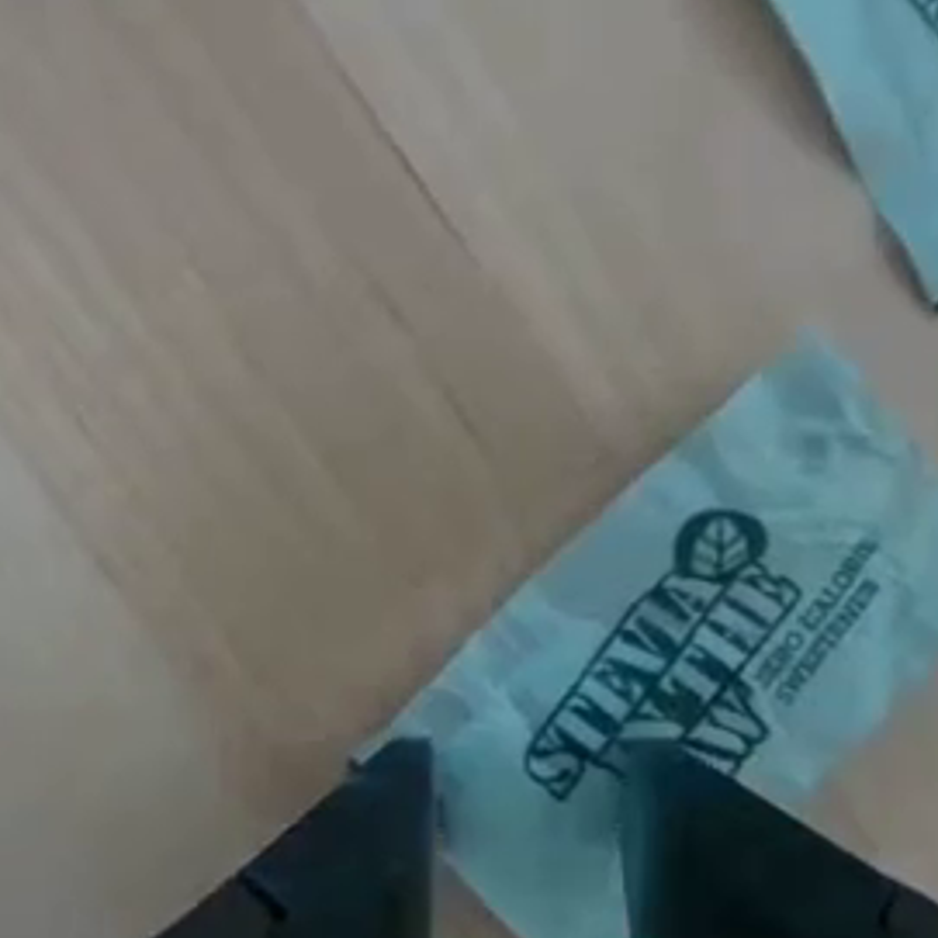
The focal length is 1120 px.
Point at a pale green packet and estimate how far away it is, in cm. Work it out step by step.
Position in the image: (745, 624)
Endpoints: (467, 883), (918, 449)
Size in pixels = √((918 - 467)² + (883 - 449)²) = 626 px
Physical size ≈ 6.3 cm
Distance from the camera = focal length × physical size / size in pixels = 1120 × 6.3 / 626 = 11.3 cm
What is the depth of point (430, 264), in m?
0.109
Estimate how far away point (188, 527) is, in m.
0.110
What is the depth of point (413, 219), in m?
0.109
